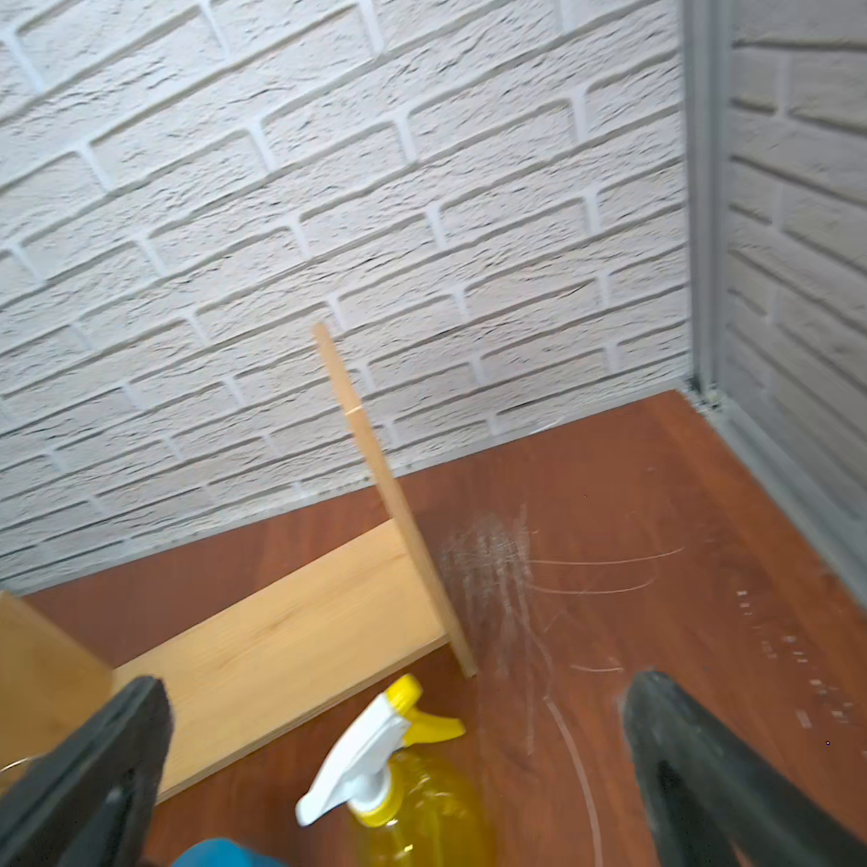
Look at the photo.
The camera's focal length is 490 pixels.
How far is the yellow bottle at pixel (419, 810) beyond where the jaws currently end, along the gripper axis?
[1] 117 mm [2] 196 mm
1
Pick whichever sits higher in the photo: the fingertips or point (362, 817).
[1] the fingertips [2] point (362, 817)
1
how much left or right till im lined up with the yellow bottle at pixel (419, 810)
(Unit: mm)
Right by 10 mm.
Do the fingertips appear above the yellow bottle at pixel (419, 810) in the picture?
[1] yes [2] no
1
